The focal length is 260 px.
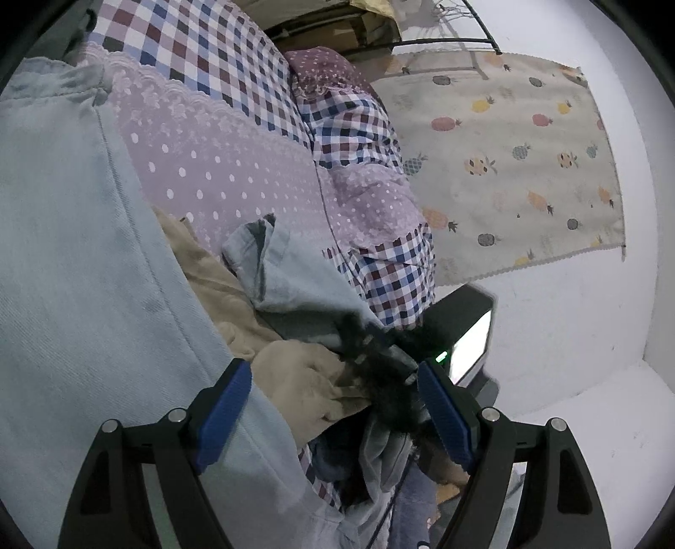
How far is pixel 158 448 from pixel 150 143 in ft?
0.704

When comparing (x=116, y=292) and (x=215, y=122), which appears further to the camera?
(x=215, y=122)

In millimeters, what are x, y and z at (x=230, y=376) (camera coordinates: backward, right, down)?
(-96, -41, 33)

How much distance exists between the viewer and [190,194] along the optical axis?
0.200 metres

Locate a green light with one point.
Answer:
(441, 357)

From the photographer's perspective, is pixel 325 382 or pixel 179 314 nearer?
pixel 179 314

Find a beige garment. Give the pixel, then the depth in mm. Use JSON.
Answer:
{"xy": [295, 376], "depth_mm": 190}

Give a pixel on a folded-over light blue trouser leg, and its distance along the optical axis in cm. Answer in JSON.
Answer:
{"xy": [295, 279], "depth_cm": 23.8}

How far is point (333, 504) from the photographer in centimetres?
33.1

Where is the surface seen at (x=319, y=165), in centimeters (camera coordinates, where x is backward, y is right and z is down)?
(-58.8, -3.3, -31.5)

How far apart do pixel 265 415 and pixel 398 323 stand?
68.1cm

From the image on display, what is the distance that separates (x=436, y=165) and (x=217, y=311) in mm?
1147

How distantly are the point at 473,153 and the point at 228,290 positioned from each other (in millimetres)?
1221

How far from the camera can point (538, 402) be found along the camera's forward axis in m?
1.275

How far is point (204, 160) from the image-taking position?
0.219 meters

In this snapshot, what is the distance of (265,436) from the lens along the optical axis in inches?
5.45

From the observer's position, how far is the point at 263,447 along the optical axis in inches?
5.34

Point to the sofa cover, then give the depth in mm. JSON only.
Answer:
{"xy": [236, 169], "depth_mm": 276}

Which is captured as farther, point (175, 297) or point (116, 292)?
point (175, 297)

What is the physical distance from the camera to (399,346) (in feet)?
0.565

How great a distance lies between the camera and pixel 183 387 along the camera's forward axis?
105 mm
